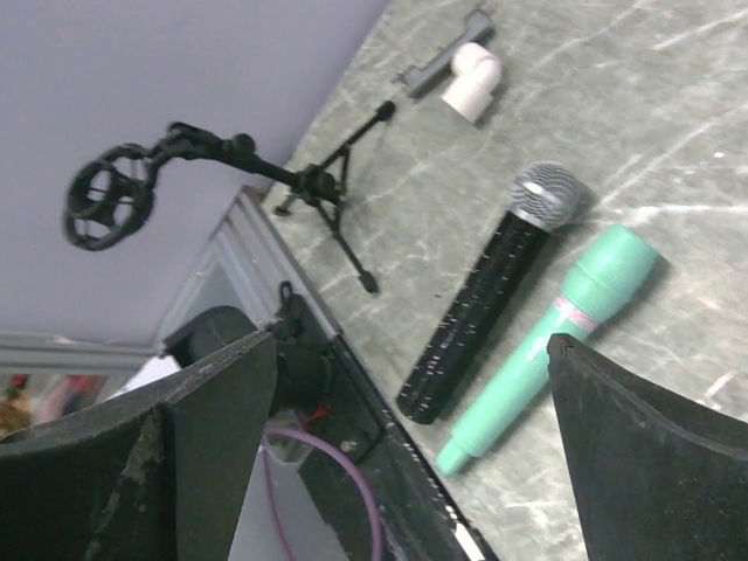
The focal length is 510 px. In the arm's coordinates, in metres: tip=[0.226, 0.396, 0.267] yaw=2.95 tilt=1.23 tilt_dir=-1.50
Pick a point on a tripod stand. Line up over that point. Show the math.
Tripod stand: at (115, 205)
Spot straight below the gripper: (642, 385)
Offset right in the image ~ -0.359 m
Offset up in the image ~ 0.155 m
Image right, in the arm's axes = (cos(yaw), sin(yaw)) = (cos(2.95), sin(2.95)) = (-0.982, 0.190)
Image up, in the arm's axes = (-sin(yaw), cos(yaw)) = (-0.190, -0.982)
Move = offset right * image right + offset up * image up = -0.359 * (-0.982, 0.190) + 0.155 * (-0.190, -0.982) = (0.323, -0.220) m
Target = tip + move = (0.226, 0.396) + (0.323, -0.220) = (0.549, 0.176) m
Distance to move = sqrt(0.323**2 + (-0.220)**2) = 0.391 m
Lined up already (within 0.02 m)? 0.391 >= 0.02, so no
